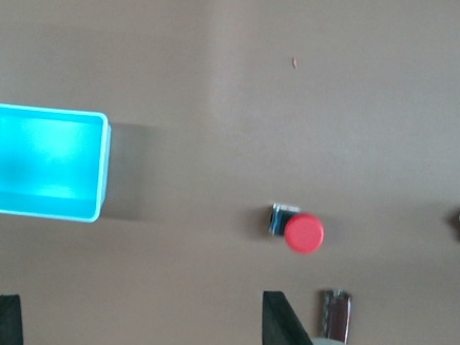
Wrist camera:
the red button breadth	39 mm
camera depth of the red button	408 mm
